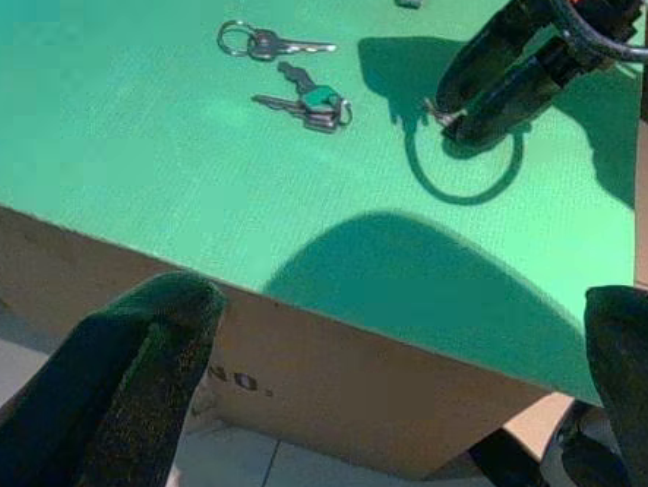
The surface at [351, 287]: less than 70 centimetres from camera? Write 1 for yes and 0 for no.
1
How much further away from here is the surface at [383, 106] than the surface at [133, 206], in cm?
That's about 5.1 centimetres.
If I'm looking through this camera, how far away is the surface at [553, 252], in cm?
30.7 centimetres from the camera.
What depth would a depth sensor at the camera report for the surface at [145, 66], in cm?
33.6 centimetres, roughly.
